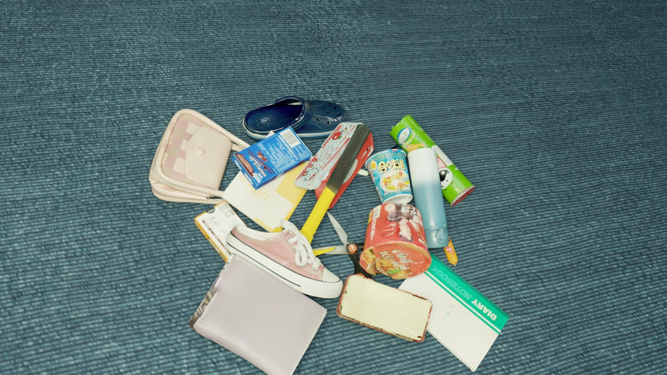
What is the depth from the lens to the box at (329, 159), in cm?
107.0
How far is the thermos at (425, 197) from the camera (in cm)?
104.4
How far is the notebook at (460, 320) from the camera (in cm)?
97.4
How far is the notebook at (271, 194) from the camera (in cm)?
103.5
